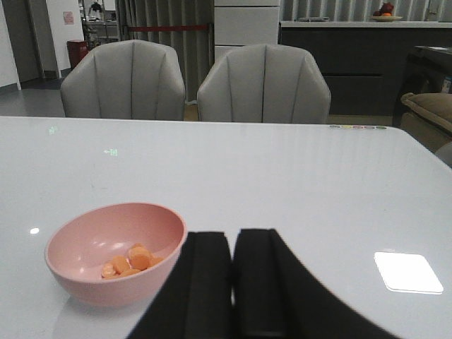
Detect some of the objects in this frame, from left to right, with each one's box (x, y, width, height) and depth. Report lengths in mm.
pink bowl: [45, 203, 142, 103]; 369 mm
gray upholstered chair: [61, 40, 123, 80]; 1419 mm
orange carrot piece: [101, 262, 16, 16]; 370 mm
orange carrot piece: [112, 256, 18, 18]; 374 mm
orange carrot piece: [119, 268, 22, 10]; 366 mm
orange carrot piece: [129, 246, 23, 24]; 373 mm
gray upholstered chair: [197, 44, 134, 80]; 1327 mm
brown cushion: [400, 93, 52, 40]; 1396 mm

